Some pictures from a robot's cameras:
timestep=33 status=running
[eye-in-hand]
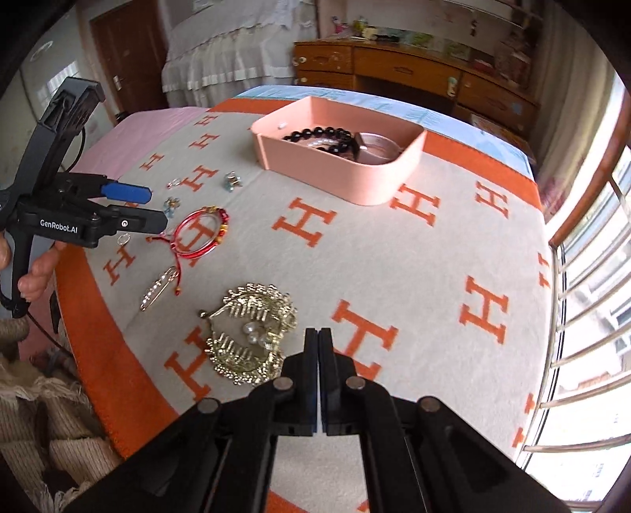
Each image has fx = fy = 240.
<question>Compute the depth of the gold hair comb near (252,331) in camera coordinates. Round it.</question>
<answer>Around 0.16 meters</answer>
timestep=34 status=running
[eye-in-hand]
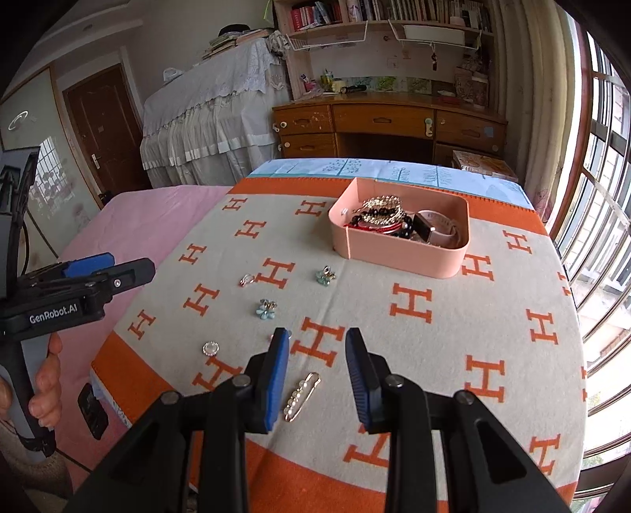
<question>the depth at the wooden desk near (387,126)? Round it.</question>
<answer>Around 0.94 meters</answer>
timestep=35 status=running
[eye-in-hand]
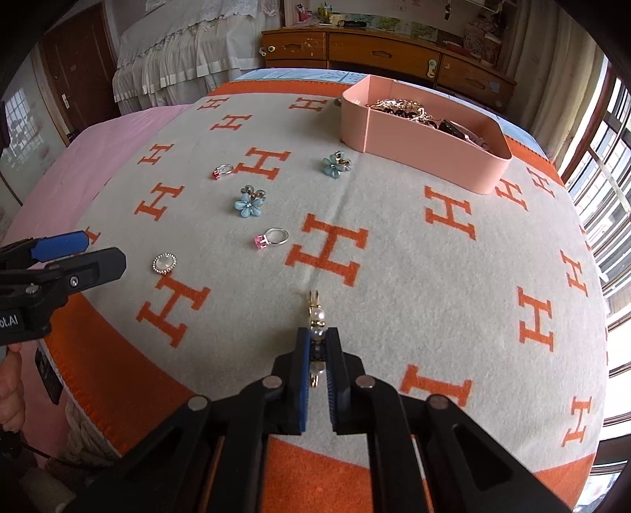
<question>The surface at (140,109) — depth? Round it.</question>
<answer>Around 1.17 meters</answer>
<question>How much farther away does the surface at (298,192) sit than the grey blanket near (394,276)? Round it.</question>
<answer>Around 0.04 meters</answer>
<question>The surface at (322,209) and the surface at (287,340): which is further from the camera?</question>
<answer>The surface at (322,209)</answer>
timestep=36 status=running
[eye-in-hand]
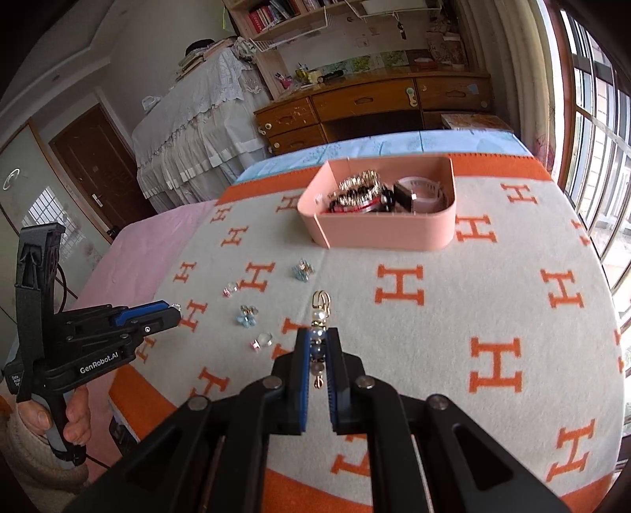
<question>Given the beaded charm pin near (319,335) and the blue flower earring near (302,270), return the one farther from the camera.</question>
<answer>The blue flower earring</answer>
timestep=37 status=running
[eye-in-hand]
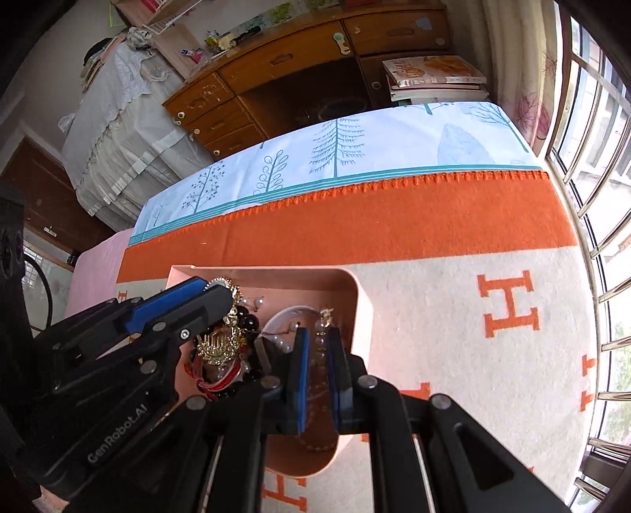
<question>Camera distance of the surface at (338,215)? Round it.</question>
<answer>Around 0.20 meters</answer>
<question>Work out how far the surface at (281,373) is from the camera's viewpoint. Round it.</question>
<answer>Around 0.09 meters</answer>
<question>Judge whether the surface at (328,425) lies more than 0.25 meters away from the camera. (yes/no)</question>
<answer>No</answer>
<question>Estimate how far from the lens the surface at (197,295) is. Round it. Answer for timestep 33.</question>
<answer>Around 0.18 meters</answer>
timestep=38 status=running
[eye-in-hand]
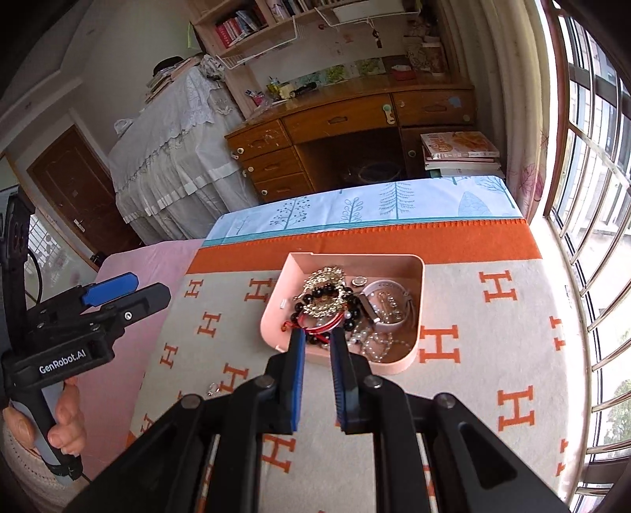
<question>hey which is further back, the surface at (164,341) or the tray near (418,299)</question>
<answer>The surface at (164,341)</answer>
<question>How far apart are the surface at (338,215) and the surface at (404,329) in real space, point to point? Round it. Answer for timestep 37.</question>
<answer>Around 0.11 meters</answer>
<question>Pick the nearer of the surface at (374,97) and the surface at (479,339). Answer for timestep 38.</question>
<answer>The surface at (479,339)</answer>
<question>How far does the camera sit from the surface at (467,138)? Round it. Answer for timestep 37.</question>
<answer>Around 0.18 meters</answer>
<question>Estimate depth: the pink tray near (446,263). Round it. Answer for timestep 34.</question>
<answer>Around 0.24 meters</answer>
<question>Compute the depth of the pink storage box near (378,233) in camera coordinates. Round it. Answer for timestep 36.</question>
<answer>Around 0.23 meters</answer>
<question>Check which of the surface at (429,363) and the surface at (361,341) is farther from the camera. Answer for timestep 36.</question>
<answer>The surface at (361,341)</answer>
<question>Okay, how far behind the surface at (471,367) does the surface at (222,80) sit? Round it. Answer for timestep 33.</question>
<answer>Around 0.96 meters</answer>
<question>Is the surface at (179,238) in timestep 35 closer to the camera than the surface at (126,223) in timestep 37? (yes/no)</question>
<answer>Yes</answer>
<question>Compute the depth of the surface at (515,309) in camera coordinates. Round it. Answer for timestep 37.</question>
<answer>Around 0.12 meters</answer>
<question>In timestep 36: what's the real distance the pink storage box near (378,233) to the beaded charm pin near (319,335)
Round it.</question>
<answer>Around 0.15 meters</answer>
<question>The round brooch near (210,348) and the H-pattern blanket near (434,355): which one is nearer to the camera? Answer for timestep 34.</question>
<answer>The H-pattern blanket</answer>
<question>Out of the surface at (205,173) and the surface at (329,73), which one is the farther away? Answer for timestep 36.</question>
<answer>The surface at (205,173)</answer>
